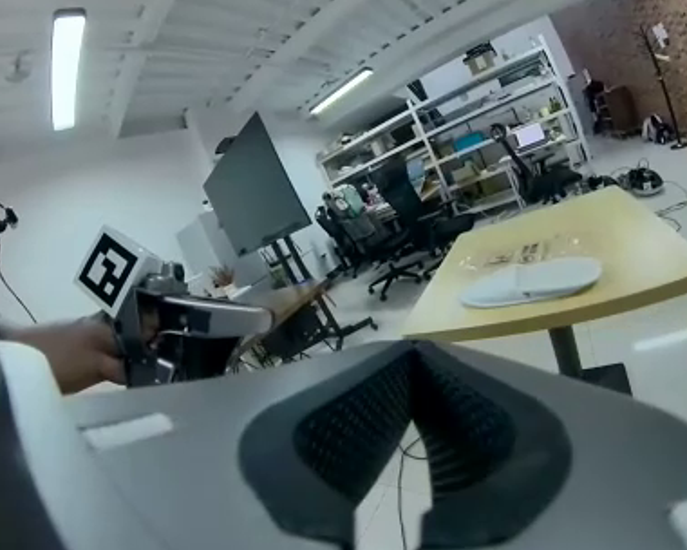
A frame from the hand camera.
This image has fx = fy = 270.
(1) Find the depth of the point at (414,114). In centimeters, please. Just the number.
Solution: 301.3
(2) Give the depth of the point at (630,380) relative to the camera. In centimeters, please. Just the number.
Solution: 67.6
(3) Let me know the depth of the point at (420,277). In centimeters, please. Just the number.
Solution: 259.3
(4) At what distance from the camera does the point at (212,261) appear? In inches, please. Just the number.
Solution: 100.8
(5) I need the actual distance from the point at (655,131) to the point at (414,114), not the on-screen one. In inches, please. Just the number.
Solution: 148.6
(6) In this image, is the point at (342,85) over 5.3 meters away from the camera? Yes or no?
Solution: no
